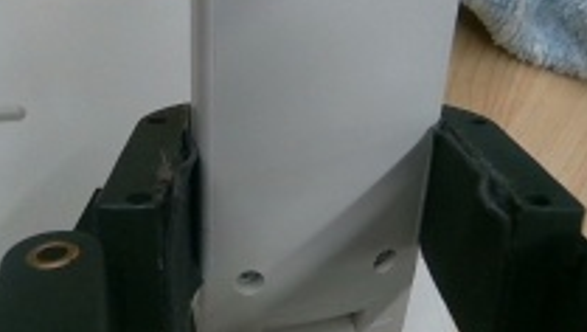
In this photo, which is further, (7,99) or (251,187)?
(7,99)

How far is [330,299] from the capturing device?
0.101m

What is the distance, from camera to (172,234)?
78 mm

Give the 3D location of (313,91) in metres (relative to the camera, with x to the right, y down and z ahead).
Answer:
(0.003, -0.010, 0.084)

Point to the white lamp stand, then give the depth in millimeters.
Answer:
(330, 35), 81 millimeters

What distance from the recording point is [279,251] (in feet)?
0.310

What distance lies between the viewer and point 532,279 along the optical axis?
7.8 cm

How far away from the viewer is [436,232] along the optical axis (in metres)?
0.095

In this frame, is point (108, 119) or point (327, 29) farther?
point (108, 119)

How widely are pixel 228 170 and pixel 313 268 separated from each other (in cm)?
2.2

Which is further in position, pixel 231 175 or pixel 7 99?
pixel 7 99

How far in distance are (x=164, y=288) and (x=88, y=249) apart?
1.1 centimetres

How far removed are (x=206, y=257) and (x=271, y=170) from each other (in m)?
0.017

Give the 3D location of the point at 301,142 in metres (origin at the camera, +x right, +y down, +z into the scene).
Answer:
(0.001, -0.004, 0.087)

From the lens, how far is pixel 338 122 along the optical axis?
0.287 feet

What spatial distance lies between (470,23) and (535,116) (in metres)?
0.037

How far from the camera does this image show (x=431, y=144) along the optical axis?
0.308 ft

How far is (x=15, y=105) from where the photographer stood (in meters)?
0.152
